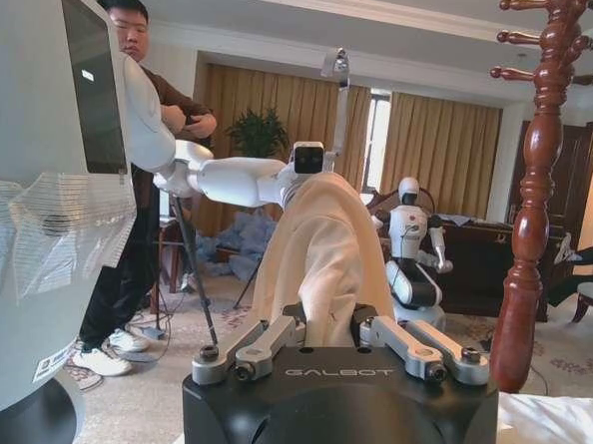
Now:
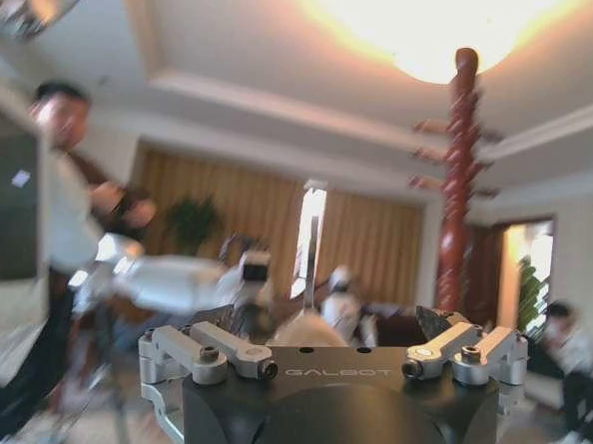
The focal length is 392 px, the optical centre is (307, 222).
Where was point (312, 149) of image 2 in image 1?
[378, 50]
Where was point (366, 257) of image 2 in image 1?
[435, 167]
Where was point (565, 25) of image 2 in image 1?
out of view
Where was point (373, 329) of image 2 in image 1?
[441, 242]
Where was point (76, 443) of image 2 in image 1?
[173, 334]
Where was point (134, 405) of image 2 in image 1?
[217, 305]
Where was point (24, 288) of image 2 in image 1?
[115, 178]
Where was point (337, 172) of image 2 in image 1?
[405, 74]
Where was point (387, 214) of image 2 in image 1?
[460, 119]
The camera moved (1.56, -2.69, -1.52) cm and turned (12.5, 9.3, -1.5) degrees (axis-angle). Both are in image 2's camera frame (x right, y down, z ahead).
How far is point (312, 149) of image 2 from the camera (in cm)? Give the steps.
In image 1: (378, 50)
Lens distortion: small
With the camera's turn undone = (378, 50) rotated by (-12.5, -9.3, 1.5) degrees = (314, 147)
Parallax in x = 314 - 312 = 2 px, too small to triangulate
Estimated depth: about 468.6 cm
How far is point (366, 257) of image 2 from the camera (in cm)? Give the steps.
In image 1: (435, 167)
Lens distortion: small
With the camera's turn undone = (435, 167) rotated by (-12.5, -9.3, 1.5) degrees = (367, 256)
Parallax in x = 367 - 366 = 1 px, too small to triangulate
Estimated depth: about 565.7 cm
